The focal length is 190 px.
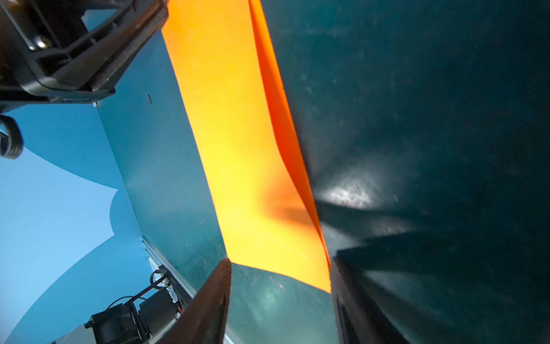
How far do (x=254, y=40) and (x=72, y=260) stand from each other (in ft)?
2.508

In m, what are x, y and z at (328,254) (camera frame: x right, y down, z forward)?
(0.026, 0.045, 0.097)

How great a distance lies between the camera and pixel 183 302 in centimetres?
36.5

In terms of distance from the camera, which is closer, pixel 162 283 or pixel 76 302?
pixel 162 283

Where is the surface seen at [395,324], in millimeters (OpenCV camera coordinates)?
(50, 66, 82)

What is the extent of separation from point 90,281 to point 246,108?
2.519ft

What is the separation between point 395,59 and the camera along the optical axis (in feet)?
0.191

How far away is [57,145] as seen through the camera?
50.1cm

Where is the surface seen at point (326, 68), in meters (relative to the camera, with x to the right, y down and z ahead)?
(0.019, -0.032, 0.073)

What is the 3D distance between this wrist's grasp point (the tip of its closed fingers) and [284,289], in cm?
5.2

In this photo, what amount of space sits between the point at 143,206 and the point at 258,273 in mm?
409

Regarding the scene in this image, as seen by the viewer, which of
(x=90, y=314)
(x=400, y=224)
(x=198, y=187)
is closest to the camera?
(x=400, y=224)

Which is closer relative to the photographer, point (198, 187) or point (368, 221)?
point (368, 221)

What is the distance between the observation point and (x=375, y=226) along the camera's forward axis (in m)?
0.076

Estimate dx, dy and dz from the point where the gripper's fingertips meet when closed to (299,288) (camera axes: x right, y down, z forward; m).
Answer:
(0.015, 0.027, 0.027)

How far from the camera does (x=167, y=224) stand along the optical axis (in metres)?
0.324

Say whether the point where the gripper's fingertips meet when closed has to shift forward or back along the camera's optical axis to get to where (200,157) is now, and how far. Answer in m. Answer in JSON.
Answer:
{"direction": "forward", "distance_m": 0.068}

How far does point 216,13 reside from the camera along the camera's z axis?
0.331 feet

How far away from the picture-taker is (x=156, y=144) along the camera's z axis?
24.4 centimetres

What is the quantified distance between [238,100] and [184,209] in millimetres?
185

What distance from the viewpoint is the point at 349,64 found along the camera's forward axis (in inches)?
2.64

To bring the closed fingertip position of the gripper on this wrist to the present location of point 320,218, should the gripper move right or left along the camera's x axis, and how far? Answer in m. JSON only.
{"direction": "right", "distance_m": 0.022}

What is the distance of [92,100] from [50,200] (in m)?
0.581

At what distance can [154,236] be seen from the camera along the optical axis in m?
0.452

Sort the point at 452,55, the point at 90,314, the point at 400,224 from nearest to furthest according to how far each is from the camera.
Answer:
the point at 452,55 < the point at 400,224 < the point at 90,314

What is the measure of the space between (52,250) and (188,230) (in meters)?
0.548
